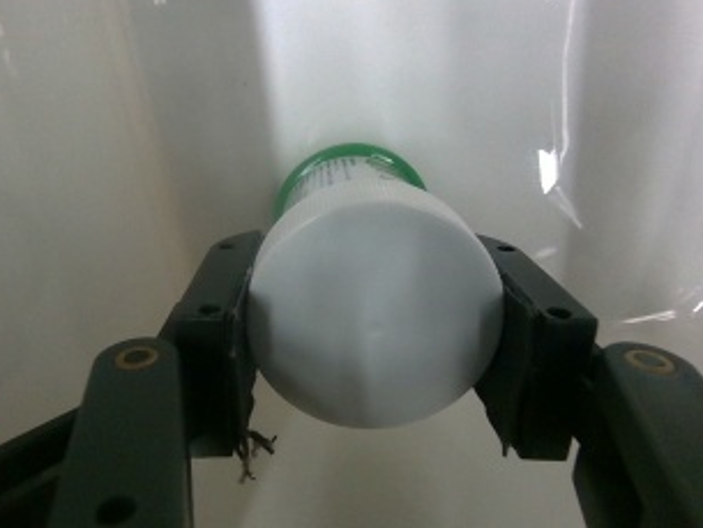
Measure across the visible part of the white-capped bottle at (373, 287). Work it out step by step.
Actual size ~ 4.1 cm
Edges: (274, 387), (450, 211)
Apparent size = sqrt((450 - 274)**2 + (387 - 211)**2) = 249 px
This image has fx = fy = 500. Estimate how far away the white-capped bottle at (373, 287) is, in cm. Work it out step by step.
Distance = focal length * actual size / apparent size = 500 * 4.1 / 249 = 8.2 cm
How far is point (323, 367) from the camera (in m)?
0.082
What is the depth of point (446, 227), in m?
0.076
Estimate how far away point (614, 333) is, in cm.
15.9
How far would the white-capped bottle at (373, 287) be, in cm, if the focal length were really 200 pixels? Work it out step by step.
Distance = focal length * actual size / apparent size = 200 * 4.1 / 249 = 3.3 cm
